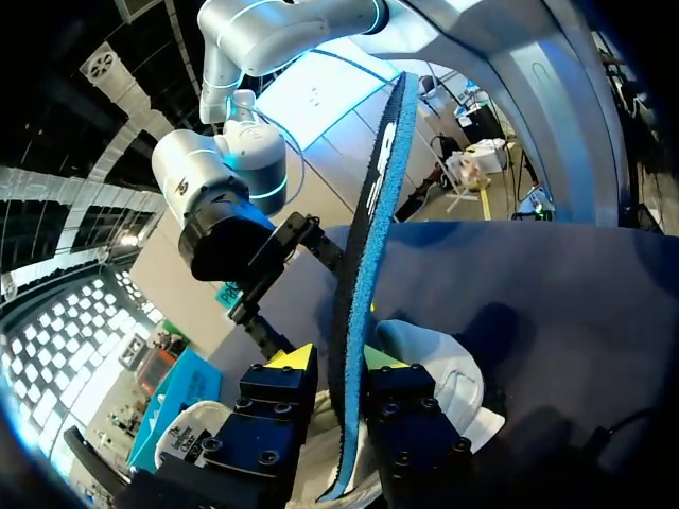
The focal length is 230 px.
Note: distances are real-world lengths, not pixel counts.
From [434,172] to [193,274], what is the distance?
2723mm

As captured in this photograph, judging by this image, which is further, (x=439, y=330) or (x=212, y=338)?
(x=212, y=338)

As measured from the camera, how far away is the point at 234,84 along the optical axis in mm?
376

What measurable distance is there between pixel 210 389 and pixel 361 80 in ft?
6.57

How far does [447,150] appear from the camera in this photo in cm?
203.7

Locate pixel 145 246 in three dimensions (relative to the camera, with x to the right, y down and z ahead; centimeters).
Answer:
(-212.4, -14.6, 180.4)

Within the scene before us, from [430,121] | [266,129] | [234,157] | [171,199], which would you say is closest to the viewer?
[171,199]

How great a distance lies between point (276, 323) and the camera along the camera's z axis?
563 mm

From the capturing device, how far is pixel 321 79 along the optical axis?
1330 mm

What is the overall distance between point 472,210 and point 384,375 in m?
1.89

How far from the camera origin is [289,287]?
70.9cm

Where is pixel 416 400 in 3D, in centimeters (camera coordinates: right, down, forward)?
(2.8, 5.1, 6.6)

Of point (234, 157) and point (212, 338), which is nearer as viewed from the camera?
point (234, 157)

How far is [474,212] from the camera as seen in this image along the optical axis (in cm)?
151.8

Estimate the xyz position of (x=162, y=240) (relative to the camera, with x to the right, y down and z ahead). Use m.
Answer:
(-1.875, -0.209, 1.862)

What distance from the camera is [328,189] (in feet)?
6.76

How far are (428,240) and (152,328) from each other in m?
5.42

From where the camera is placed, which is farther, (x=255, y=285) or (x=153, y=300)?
(x=153, y=300)

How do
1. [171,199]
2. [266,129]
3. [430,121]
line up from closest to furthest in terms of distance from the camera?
[171,199]
[266,129]
[430,121]

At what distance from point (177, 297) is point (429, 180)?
3165 mm

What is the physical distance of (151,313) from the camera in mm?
3717

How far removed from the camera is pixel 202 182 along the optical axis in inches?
7.87

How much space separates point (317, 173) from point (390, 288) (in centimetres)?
189.1
